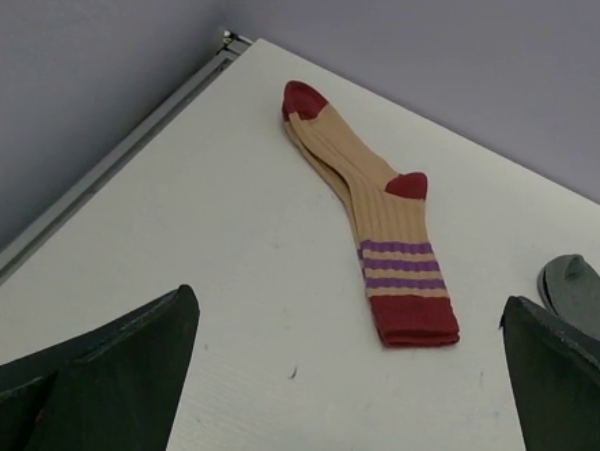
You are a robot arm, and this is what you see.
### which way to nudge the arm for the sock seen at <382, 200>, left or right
right

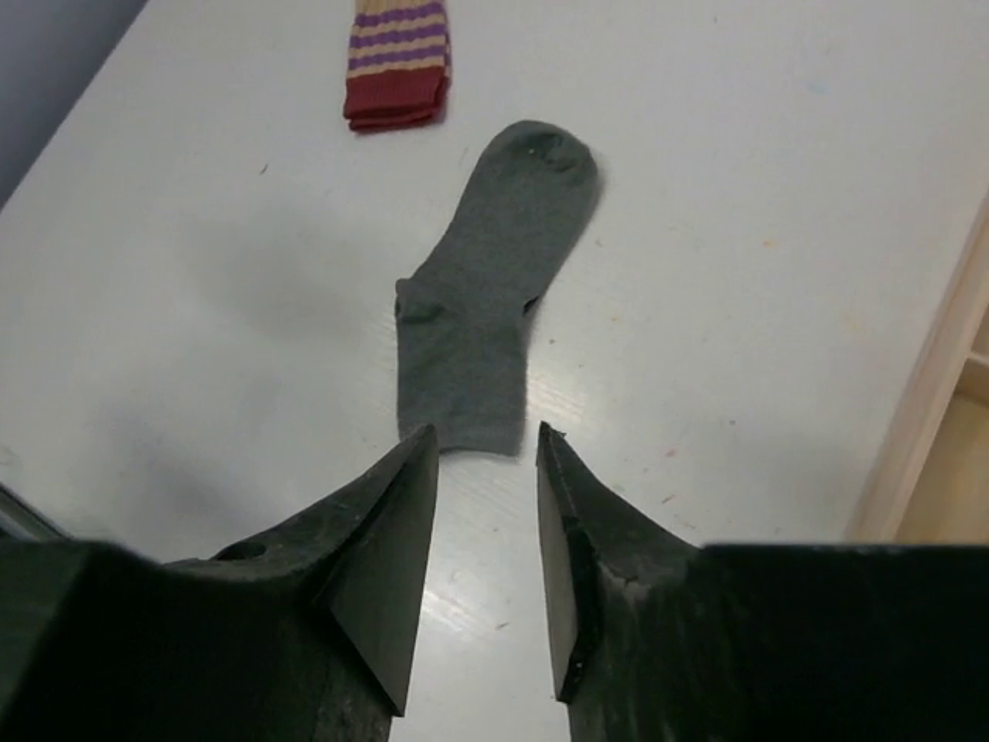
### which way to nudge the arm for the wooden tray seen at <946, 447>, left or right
right

